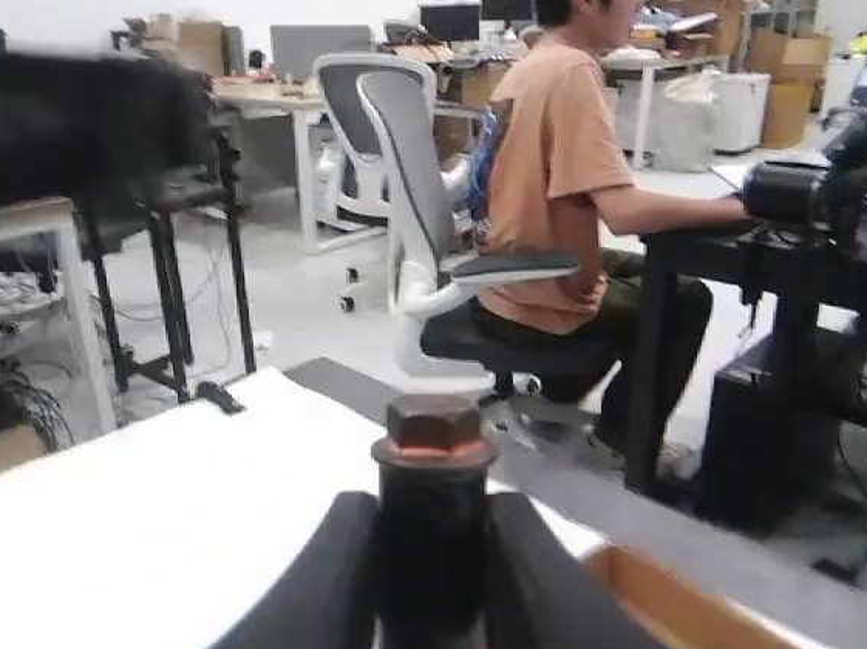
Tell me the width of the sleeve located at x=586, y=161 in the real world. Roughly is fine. 12 cm
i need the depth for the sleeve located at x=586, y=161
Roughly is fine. 136 cm
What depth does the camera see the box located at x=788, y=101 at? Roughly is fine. 483 cm
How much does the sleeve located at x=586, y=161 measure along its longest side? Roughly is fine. 23 cm
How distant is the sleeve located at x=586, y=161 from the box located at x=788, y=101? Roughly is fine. 417 cm
